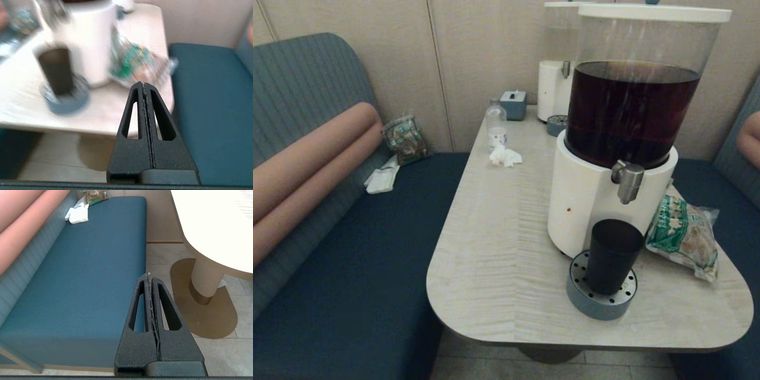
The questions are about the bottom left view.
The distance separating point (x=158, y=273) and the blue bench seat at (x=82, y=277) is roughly 0.804 metres.
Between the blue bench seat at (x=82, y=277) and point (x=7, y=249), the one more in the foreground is point (x=7, y=249).
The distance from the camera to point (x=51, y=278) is 0.716 metres.
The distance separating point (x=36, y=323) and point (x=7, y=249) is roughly 0.248 metres.
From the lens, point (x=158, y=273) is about 1.386 metres away.
